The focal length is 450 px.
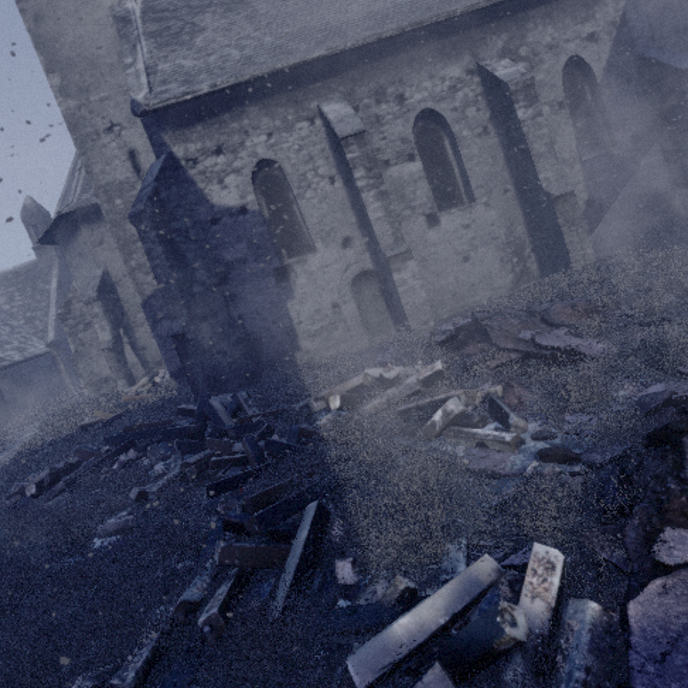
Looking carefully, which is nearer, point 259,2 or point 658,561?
point 658,561

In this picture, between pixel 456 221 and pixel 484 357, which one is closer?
pixel 484 357

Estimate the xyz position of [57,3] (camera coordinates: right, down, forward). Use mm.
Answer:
(-7991, -9503, 11955)

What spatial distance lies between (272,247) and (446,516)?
28.7 ft

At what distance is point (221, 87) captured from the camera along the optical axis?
9.97 m

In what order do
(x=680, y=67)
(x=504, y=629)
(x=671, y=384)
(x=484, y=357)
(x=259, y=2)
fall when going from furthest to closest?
1. (x=259, y=2)
2. (x=680, y=67)
3. (x=484, y=357)
4. (x=671, y=384)
5. (x=504, y=629)

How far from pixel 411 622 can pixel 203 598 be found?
6.54 feet

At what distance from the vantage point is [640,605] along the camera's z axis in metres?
2.36

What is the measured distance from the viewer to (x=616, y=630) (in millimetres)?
2401

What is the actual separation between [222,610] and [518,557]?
7.22 feet

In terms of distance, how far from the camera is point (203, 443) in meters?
8.25

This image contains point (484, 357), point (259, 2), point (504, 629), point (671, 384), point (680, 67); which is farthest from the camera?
point (259, 2)

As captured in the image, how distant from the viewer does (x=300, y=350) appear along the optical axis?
11842 mm

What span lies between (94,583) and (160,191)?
808 cm

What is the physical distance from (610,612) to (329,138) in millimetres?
10913

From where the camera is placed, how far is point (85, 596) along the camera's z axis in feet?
16.2

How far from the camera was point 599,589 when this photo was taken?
2691 millimetres

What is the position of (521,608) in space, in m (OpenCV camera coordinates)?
(1.01, 1.49, 2.70)

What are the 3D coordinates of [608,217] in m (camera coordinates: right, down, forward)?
(7.30, -3.54, 12.26)

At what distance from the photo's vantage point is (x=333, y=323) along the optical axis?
11829 millimetres

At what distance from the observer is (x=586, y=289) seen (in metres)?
8.46

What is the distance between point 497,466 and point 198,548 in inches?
134

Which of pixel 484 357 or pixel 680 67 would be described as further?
pixel 680 67
